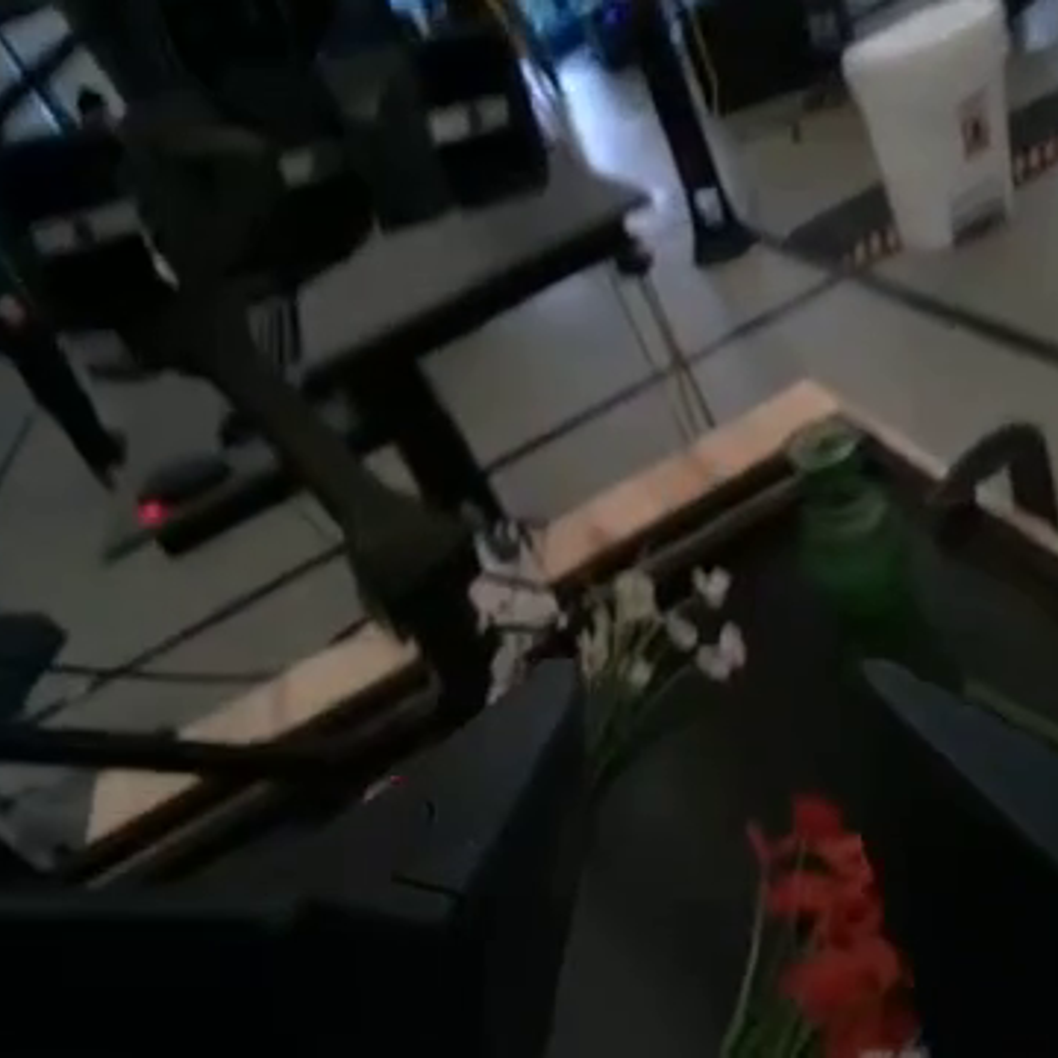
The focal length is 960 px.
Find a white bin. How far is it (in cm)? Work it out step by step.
Position in the image: (924, 72)
Edges: (873, 148), (1003, 103)
Size in the image = sqrt((1003 - 873)**2 + (148 - 103)**2) = 138 px
Real size ~ 39.5 cm
Depth = focal length * real size / size in the image = 960 * 39.5 / 138 = 274.8 cm
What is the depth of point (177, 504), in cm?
112.5
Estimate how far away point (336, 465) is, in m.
0.667
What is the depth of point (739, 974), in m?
0.495
